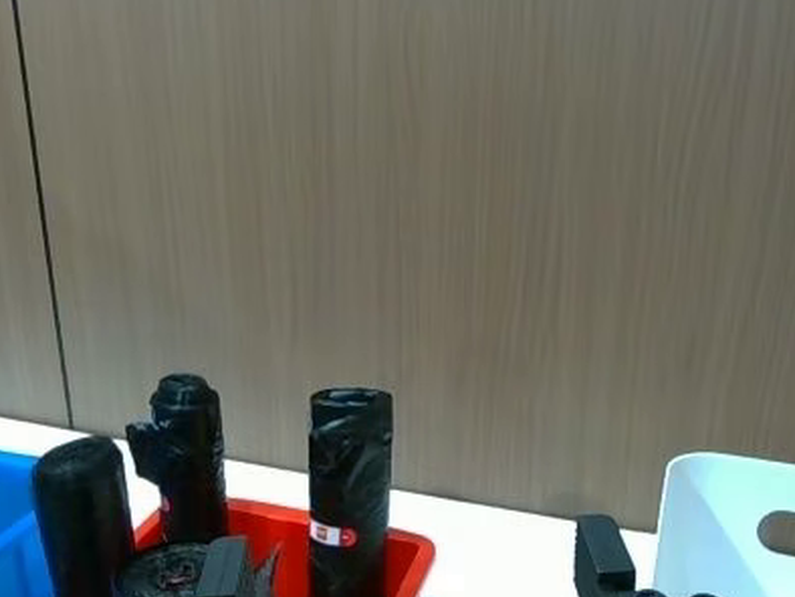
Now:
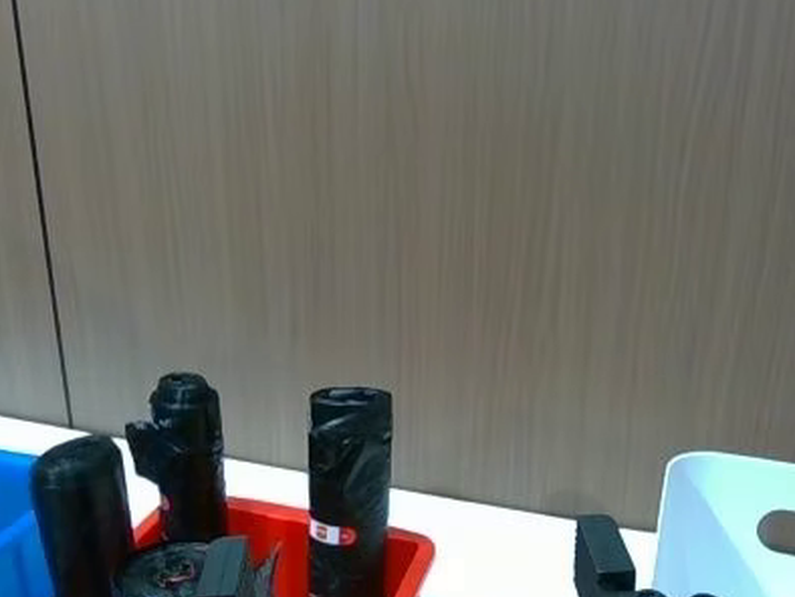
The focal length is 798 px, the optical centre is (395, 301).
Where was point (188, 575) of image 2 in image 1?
[189, 576]
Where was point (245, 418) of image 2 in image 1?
[245, 419]
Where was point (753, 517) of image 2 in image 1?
[753, 518]
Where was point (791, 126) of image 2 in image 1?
[792, 126]
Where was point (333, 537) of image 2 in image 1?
[334, 538]
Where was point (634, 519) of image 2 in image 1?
[634, 519]
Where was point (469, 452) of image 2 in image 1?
[469, 453]
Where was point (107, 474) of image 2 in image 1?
[108, 476]
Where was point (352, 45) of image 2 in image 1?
[352, 46]
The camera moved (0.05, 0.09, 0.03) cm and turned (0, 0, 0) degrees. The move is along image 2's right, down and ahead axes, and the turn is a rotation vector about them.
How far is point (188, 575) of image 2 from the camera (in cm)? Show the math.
Same point in image 1: (189, 576)
Lens distortion: small
With the camera's turn undone = (189, 576) rotated by (0, 0, 0) degrees = (189, 576)
Parallax in x = 189 - 188 = 1 px, too small to triangulate
Estimated depth ≈ 28.7 cm
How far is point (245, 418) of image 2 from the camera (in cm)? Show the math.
Same point in image 1: (245, 419)
Lens distortion: small
With the camera's turn undone = (245, 419) rotated by (0, 0, 0) degrees = (245, 419)
Parallax in y = 419 - 418 = 1 px, too small to triangulate
Estimated depth ≈ 67.9 cm
